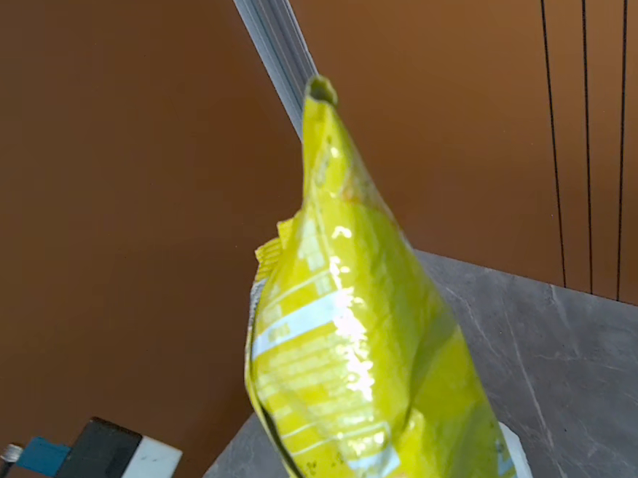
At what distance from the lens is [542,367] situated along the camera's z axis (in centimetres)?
55.2

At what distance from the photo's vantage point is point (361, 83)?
645mm

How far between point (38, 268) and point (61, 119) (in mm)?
133

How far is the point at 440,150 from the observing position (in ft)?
2.050

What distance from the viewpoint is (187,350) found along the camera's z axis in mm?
670

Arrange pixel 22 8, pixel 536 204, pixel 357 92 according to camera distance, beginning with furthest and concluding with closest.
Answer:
pixel 357 92 > pixel 536 204 > pixel 22 8

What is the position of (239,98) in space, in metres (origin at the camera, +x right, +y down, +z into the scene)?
(-0.085, -0.156, 0.665)

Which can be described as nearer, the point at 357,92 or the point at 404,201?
the point at 357,92

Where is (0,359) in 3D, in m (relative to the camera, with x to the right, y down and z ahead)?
(-0.283, 0.110, 0.543)

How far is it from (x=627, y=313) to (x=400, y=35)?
0.419 meters

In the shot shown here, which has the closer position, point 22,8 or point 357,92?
point 22,8

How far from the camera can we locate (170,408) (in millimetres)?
666

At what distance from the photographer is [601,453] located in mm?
448

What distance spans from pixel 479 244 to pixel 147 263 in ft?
1.380

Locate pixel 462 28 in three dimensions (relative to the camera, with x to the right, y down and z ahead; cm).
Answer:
(14.8, -19.8, 49.5)

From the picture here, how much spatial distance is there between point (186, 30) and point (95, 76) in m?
0.108

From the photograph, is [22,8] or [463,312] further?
[463,312]

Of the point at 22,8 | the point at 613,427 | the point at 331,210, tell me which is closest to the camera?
the point at 331,210

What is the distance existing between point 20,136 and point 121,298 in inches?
6.72

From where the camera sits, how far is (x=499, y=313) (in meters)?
0.640

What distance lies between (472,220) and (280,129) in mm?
283

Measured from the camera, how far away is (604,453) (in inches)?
17.60

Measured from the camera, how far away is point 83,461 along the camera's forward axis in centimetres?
26.1
